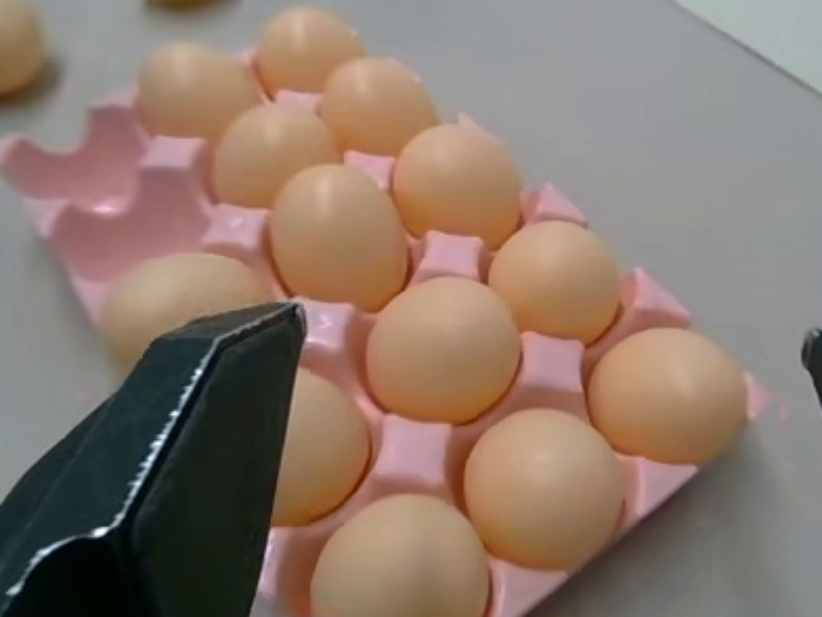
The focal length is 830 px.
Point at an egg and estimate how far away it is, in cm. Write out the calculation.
Location: (401, 573)
Edges: (315, 567), (487, 567)
Span in the image = 487 − 315 = 172 px
Physical span ≈ 3.9 cm
Depth = focal length × physical span ÷ span in the image = 830 × 3.9 ÷ 172 = 18.8 cm
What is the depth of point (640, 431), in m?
0.214
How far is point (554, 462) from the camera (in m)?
0.194
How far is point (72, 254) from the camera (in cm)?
25.6
